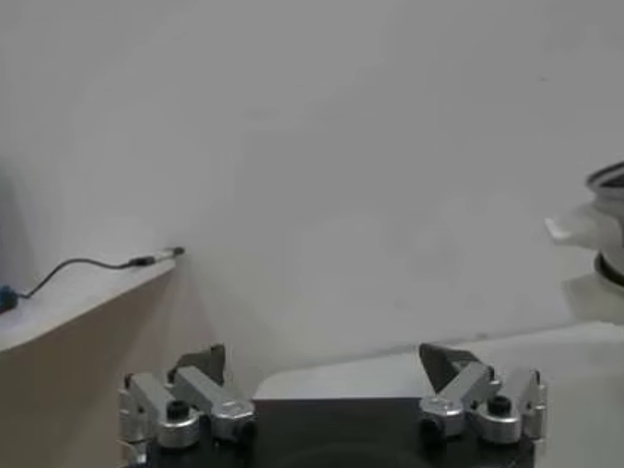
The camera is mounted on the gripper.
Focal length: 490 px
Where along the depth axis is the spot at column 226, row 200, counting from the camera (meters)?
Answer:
0.716 m
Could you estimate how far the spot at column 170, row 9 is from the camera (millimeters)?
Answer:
691 mm
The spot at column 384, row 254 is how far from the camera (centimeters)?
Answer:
68.6 cm
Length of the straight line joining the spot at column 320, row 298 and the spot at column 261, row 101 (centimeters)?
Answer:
29.6 cm
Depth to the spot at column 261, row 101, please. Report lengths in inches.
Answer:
27.0 in
